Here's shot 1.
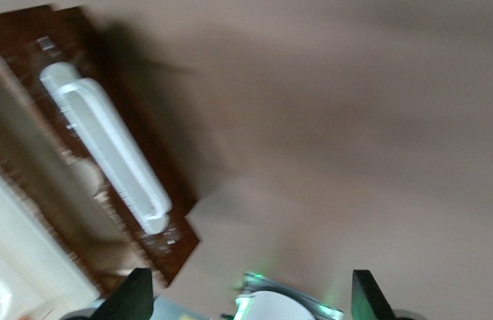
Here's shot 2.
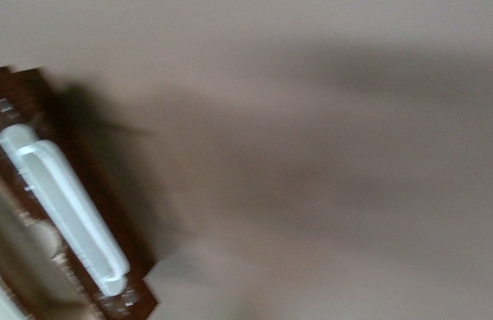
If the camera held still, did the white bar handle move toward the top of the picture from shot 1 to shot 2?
No
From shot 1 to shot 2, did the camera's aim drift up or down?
Up
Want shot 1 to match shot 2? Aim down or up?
Up
